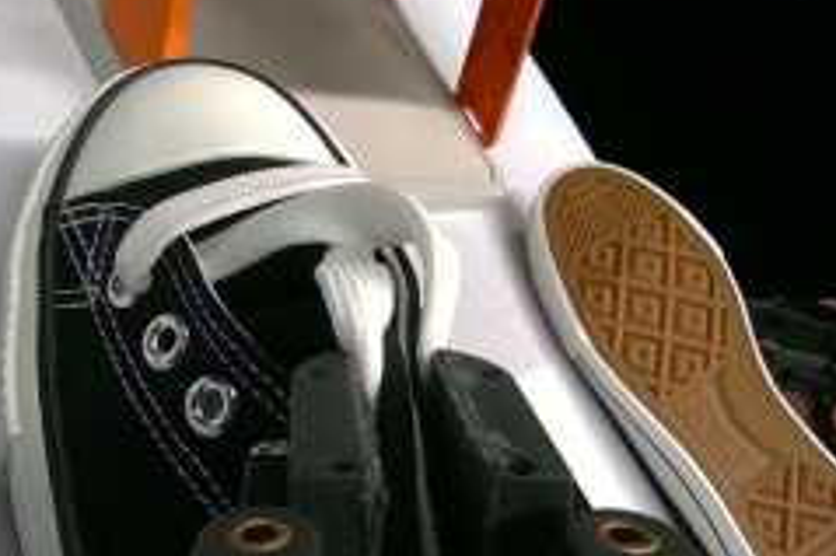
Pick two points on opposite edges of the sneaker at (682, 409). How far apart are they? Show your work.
Real size: about 7.4 cm
Opposite edges: (629, 442), (761, 362)
Size in pixels = sqrt((761 - 629)^2 + (442 - 362)^2) = 154 px
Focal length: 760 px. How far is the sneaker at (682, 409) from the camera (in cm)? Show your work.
Depth = focal length * real size / size in pixels = 760 * 7.4 / 154 = 36.5 cm
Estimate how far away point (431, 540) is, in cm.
8.7
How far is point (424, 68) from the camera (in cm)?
41.4
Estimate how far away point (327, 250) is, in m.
0.121
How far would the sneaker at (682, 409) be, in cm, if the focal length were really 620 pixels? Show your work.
Depth = focal length * real size / size in pixels = 620 * 7.4 / 154 = 29.8 cm
